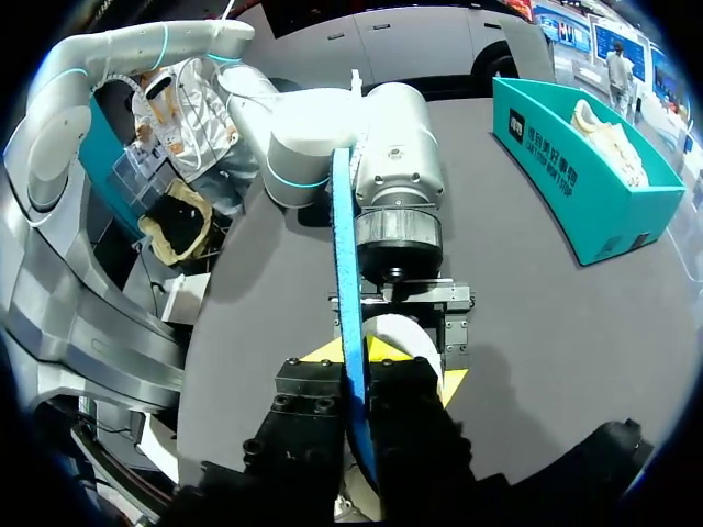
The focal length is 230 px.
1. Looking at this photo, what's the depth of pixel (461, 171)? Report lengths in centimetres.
approximately 37.0 centimetres
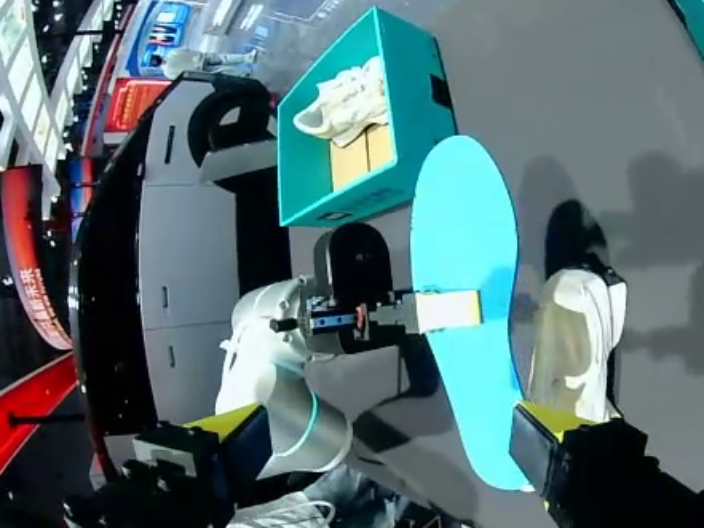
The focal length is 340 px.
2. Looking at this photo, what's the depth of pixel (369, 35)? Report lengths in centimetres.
approximately 50.1 centimetres
